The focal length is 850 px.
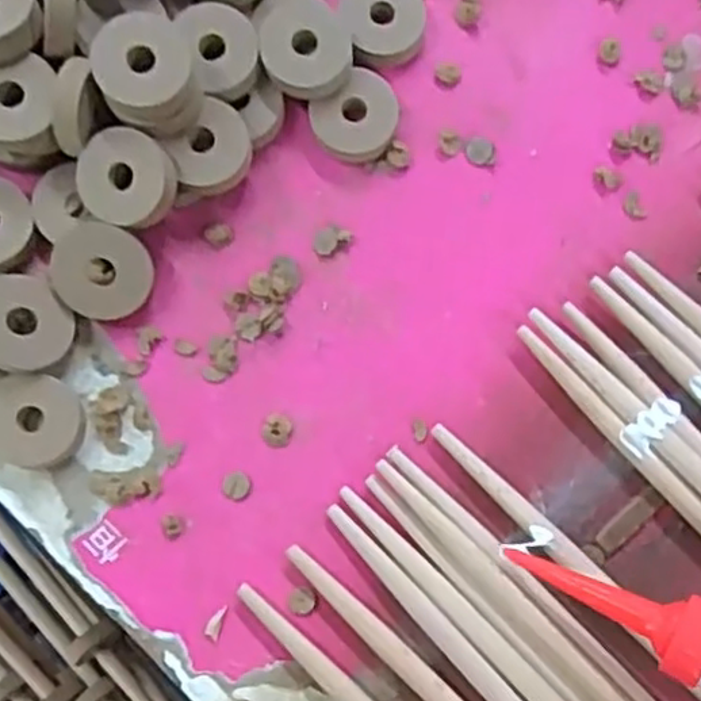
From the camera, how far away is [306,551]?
0.33 metres

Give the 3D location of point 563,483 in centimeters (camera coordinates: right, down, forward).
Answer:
(8.6, 5.3, 33.1)

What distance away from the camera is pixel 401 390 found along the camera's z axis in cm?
34.1

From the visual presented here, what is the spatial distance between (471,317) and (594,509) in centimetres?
9.3

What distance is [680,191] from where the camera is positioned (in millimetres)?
355

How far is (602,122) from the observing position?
0.36 m

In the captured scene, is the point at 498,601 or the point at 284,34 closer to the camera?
the point at 498,601

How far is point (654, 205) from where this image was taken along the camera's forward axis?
0.35 metres

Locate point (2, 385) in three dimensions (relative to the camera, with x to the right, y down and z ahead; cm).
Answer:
(-12.9, 1.5, 34.0)

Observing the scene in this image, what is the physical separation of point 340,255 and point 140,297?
0.259ft

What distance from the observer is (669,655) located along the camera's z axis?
267mm

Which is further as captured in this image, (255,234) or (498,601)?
(255,234)

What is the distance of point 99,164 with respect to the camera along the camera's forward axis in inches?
13.48

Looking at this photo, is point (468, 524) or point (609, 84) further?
point (609, 84)

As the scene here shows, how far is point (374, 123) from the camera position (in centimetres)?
35.7

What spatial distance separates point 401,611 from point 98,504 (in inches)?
4.86

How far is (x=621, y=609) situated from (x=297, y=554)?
124mm

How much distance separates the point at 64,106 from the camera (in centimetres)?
33.4

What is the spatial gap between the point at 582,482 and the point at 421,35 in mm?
194

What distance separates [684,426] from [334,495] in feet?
0.46

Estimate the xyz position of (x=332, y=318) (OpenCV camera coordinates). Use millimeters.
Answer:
(-6, -12, 348)
